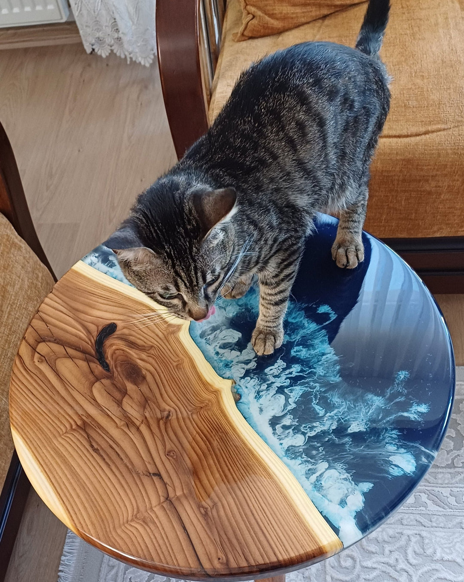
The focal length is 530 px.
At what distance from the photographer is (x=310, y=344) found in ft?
2.84

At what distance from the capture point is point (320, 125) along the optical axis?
944 mm

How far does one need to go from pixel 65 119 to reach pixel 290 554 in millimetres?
1967

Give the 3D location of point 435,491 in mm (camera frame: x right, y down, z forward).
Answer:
(458, 451, 1190)

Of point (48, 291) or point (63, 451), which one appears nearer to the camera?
point (63, 451)

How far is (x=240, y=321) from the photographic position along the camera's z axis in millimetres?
918

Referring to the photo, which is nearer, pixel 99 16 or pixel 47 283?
pixel 47 283

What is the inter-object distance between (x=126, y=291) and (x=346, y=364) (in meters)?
0.39

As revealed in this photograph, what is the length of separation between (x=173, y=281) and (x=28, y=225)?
583mm

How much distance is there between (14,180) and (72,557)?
83 cm

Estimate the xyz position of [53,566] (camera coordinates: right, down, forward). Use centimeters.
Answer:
(-39, 60, 115)

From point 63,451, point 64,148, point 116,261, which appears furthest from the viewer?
point 64,148

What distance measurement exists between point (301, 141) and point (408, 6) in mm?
755

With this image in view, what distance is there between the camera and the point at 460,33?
1302mm

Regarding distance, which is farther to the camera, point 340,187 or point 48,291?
point 48,291

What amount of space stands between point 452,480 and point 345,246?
0.64 meters

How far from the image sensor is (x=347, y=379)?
2.67 feet

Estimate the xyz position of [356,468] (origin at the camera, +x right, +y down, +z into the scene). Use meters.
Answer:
(0.17, 0.24, 0.72)

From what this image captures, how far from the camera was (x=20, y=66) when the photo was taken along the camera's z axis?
238 cm

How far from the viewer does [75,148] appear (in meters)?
2.05

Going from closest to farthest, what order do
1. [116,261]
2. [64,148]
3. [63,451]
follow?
[63,451], [116,261], [64,148]

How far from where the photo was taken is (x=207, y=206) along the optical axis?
72 centimetres

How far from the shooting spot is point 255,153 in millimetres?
915
